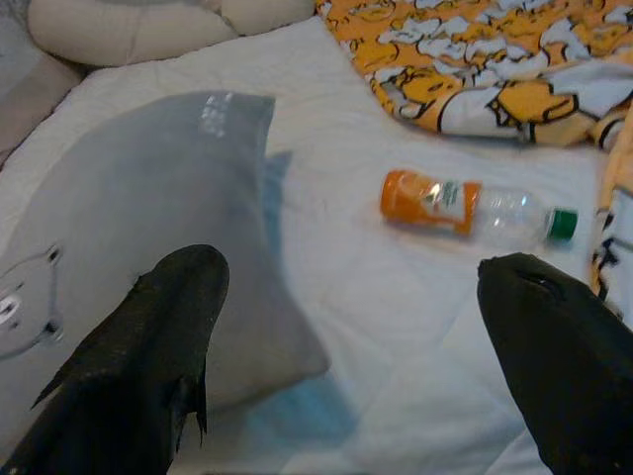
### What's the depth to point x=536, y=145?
About 0.518 metres from the camera.

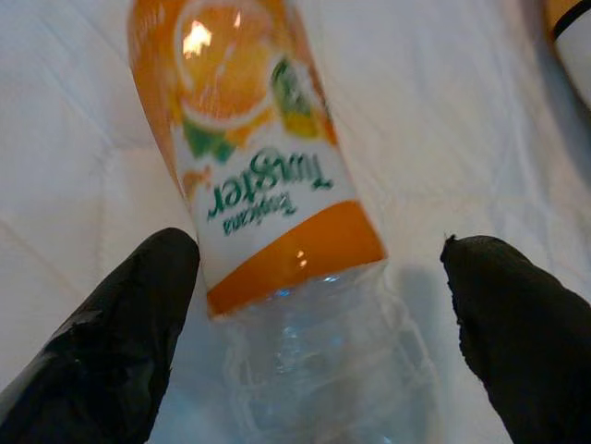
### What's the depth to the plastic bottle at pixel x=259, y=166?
About 0.097 metres from the camera.

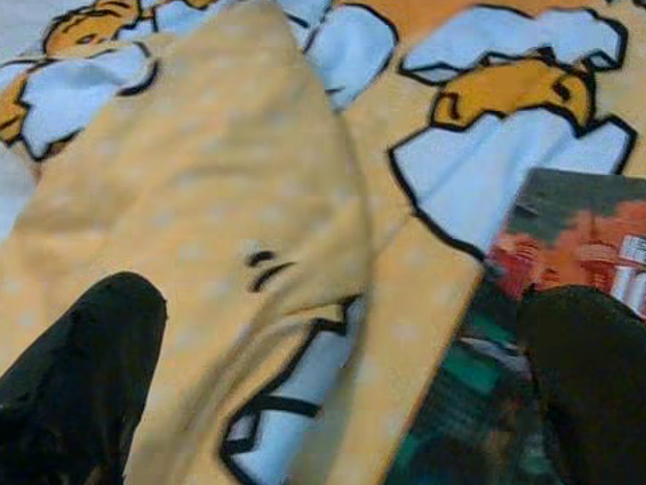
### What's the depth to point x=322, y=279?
About 0.246 metres from the camera.

